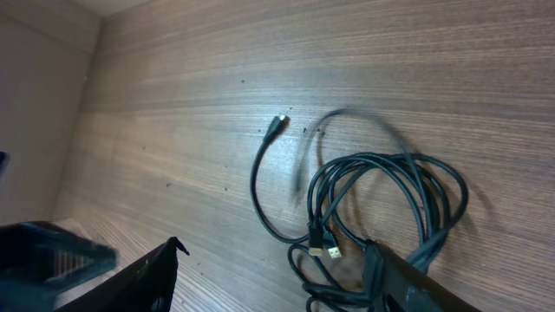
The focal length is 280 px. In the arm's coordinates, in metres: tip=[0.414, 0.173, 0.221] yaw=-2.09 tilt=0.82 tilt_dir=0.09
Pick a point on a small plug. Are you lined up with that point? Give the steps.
Small plug: pixel (278, 124)
Going straight down, the gripper lands at: (395, 230)
Error right in the picture ≈ -0.139 m
Error up in the picture ≈ 0.137 m
Picture right, in the arm's axes = (cos(yaw), sin(yaw)) = (cos(-2.09), sin(-2.09)) = (-0.496, -0.868)
Picture up, in the arm's axes = (-sin(yaw), cos(yaw)) = (0.868, -0.496)
Move = error right × picture right + error up × picture up = -0.139 × (-0.496, -0.868) + 0.137 × (0.868, -0.496) = (0.188, 0.053) m
Goal = tip + move = (0.414, 0.173) + (0.188, 0.053) = (0.602, 0.226) m
Length of the move = √(0.188² + 0.053²) = 0.195 m
Lined up (within 0.02 m)? 0.195 ≥ 0.02, so no
